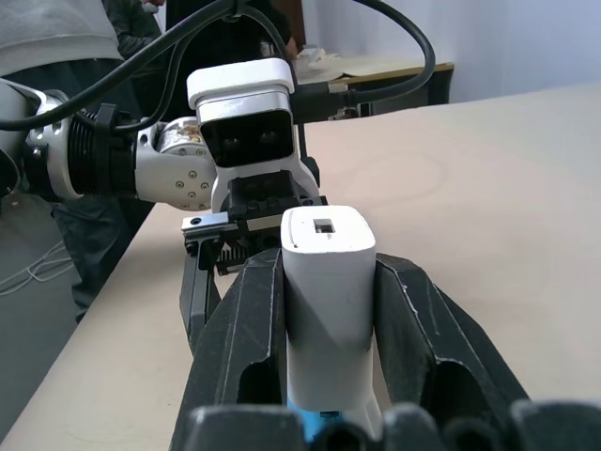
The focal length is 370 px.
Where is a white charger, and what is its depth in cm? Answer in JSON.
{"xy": [329, 241], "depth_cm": 8.4}
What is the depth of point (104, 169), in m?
0.24
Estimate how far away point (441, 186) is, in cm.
35.1
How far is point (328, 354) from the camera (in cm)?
8.8
